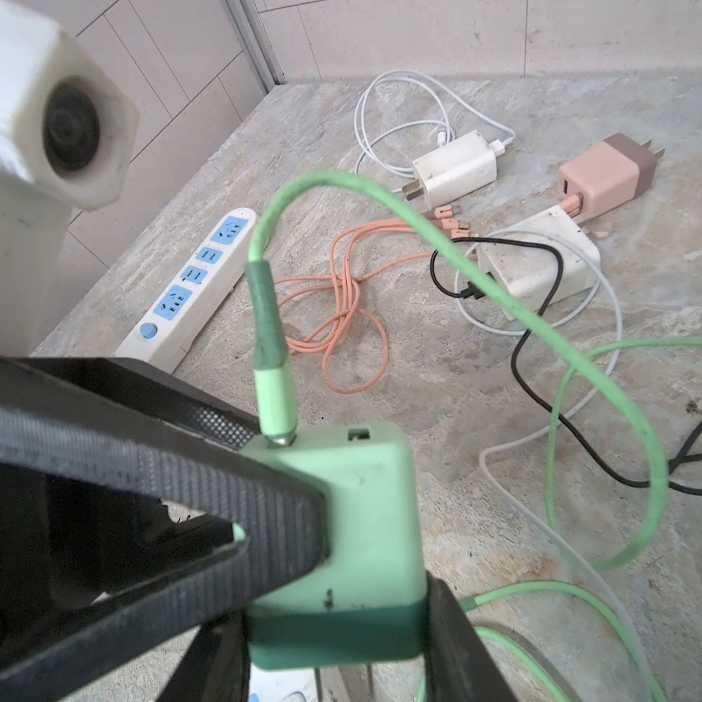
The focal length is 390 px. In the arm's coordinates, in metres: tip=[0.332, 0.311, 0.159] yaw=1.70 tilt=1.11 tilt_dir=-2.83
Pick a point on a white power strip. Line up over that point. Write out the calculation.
White power strip: pixel (159, 340)
Going straight down, the gripper lands at: (335, 603)
Error right in the picture ≈ -0.209 m
Error up in the picture ≈ 0.221 m
Picture right, in the arm's axes = (cos(yaw), sin(yaw)) = (cos(1.70), sin(1.70)) = (-0.129, 0.992)
Picture up, in the arm's axes = (-sin(yaw), cos(yaw)) = (-0.992, -0.129)
Move = error right × picture right + error up × picture up = -0.209 × (-0.129, 0.992) + 0.221 × (-0.992, -0.129) = (-0.192, -0.236) m
New position = tip + move = (0.332, 0.311) + (-0.192, -0.236) = (0.140, 0.075) m
Distance to move = √((-0.192)² + (-0.236)²) = 0.304 m
Already lined up (within 0.02 m)? 0.304 ≥ 0.02, so no
